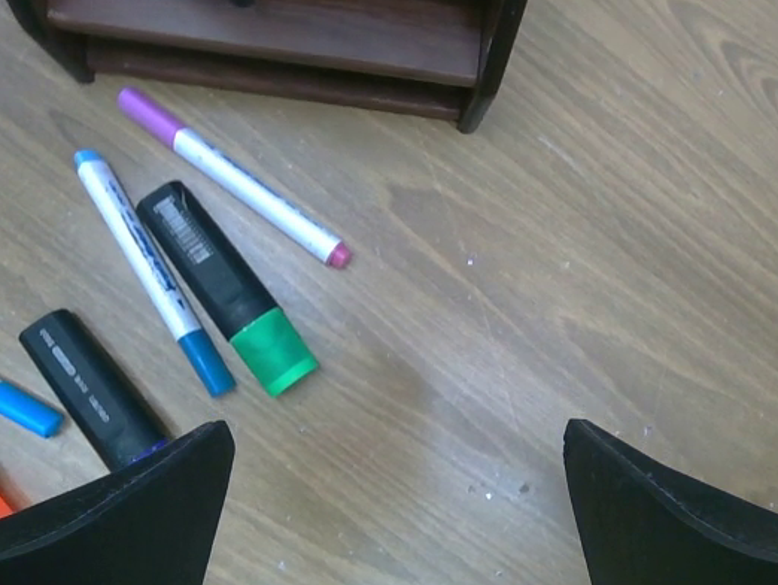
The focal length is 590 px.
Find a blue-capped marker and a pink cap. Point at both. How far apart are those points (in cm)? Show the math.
Blue-capped marker: at (97, 178), depth ≈ 25.5 cm
Pink cap: at (140, 108), depth ≈ 25.8 cm
Difference in the image plane ≈ 3.7 cm
Depth difference = 25.8 - 25.5 = 0.3 cm
Total distance = √(difference in the image plane² + depth difference²) = √(3.7² + 0.3²) = 3.7 cm
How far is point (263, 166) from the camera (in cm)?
27.4
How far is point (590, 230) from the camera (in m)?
0.29
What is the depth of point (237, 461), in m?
0.27
